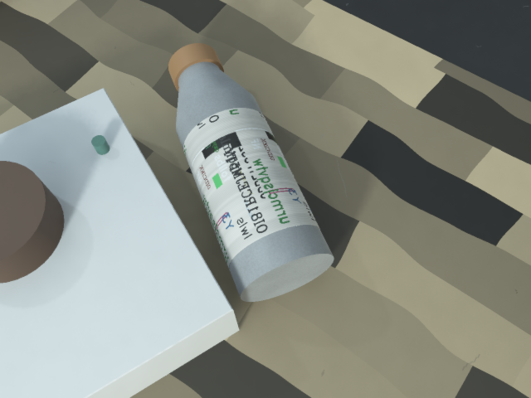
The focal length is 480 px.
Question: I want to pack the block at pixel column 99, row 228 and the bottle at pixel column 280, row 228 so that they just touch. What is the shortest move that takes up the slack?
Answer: 0.7 centimeters

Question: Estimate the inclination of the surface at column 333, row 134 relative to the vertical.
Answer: 90 degrees

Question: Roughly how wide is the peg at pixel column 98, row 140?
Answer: 0.7 centimeters

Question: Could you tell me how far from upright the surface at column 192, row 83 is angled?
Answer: 60 degrees

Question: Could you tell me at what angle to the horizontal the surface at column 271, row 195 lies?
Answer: 13 degrees

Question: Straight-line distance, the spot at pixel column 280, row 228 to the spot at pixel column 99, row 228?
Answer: 8.2 centimeters

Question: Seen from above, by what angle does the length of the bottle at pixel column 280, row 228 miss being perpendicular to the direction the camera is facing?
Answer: 68 degrees

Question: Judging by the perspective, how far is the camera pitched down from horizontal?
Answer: 63 degrees

